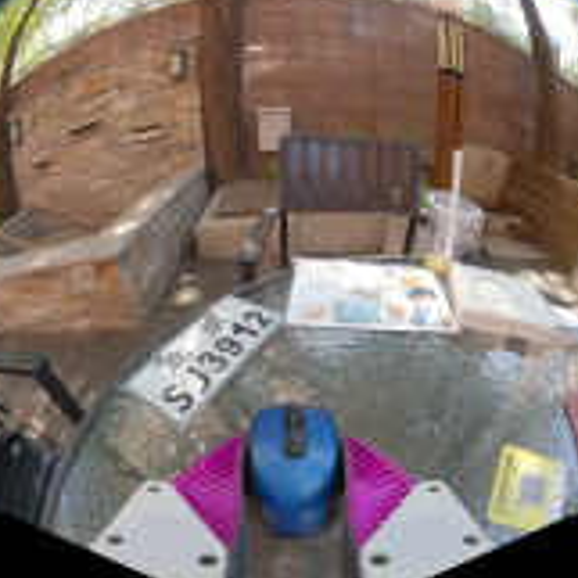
What's the range from the camera to pixel <227, 177>? Answer in a sentence.
The z-distance from the camera to pixel <227, 177> is 9.0 feet.
Depth of pixel <335, 120> from the viewer? Answer in a sentence.
Pixel <335, 120> sits 9.2 feet from the camera.
Depth reading at pixel <332, 62>? Answer in a sentence.
From where the picture was taken, pixel <332, 62> is about 8.0 feet away.
Find the depth of pixel <174, 346>. Answer in a sentence.
Along the camera's viewing axis, pixel <174, 346> is 1.1 feet out.
Give me the direct distance from pixel <332, 62> to pixel <227, 152>. Answer in a sentence.
Between pixel <332, 62> and pixel <227, 152>, the distance is 4.6 feet.
Depth estimate for pixel <227, 152>, please. Answer in a sentence.
Pixel <227, 152> has a depth from the camera of 8.6 feet.
does pixel <249, 102> sit closer to the lens than pixel <70, 472> does
(Y/N)
N
